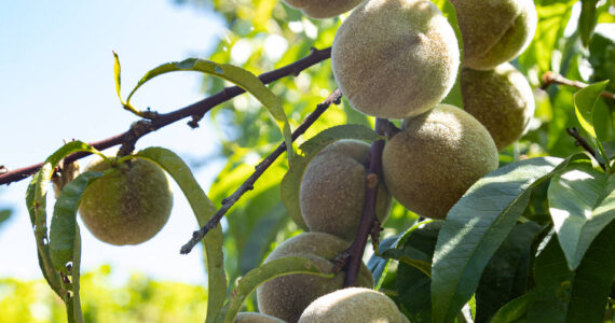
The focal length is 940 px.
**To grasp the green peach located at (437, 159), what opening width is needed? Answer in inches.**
2.1 inches

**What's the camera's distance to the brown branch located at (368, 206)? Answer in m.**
0.455 metres

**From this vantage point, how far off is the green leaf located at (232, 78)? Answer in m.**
0.417 metres

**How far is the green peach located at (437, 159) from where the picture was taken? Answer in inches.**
17.2 inches

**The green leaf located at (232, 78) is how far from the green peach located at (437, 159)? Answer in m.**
0.103 metres

